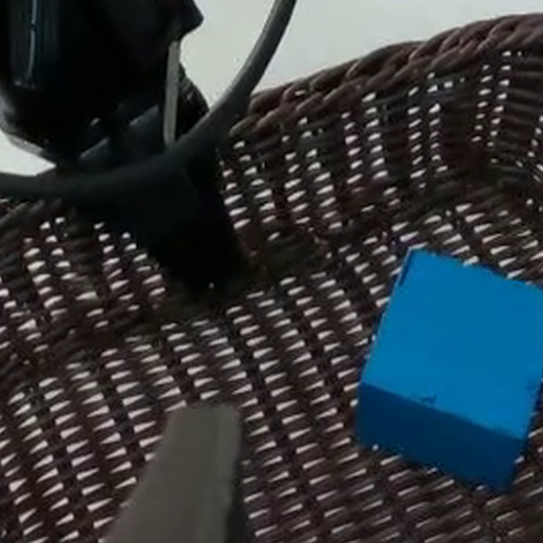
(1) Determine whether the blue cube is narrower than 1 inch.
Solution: No.
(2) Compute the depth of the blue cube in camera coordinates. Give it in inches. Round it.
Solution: Around 19 inches.
